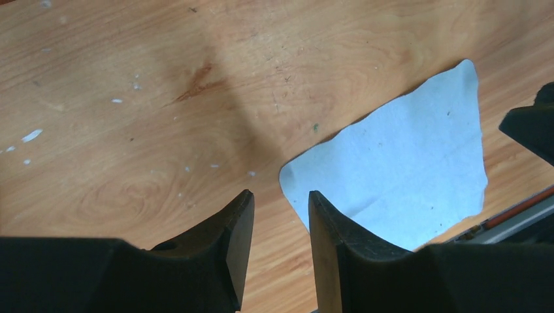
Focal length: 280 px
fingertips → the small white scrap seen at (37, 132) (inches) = 4.5
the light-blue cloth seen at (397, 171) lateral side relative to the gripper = right
